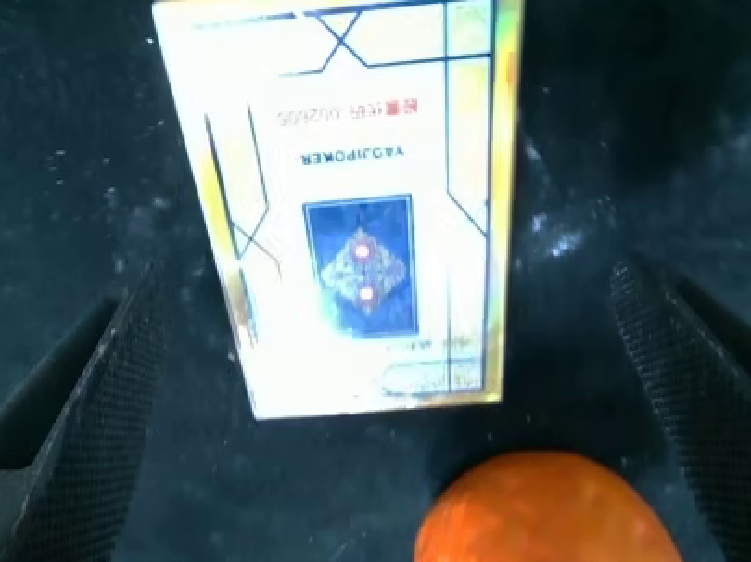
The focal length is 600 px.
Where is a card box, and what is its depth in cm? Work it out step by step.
Location: (351, 214)
Opposite edges: (200, 201), (513, 179)
Size in pixels = √((513 - 200)² + (201 - 179)²) = 314 px
Actual size ≈ 5.9 cm
Depth = focal length × actual size / size in pixels = 600 × 5.9 / 314 = 11.3 cm
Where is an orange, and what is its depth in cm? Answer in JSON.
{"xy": [553, 542], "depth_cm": 13.6}
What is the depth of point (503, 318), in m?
0.129
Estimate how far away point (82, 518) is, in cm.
8.2
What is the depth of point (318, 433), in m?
0.172
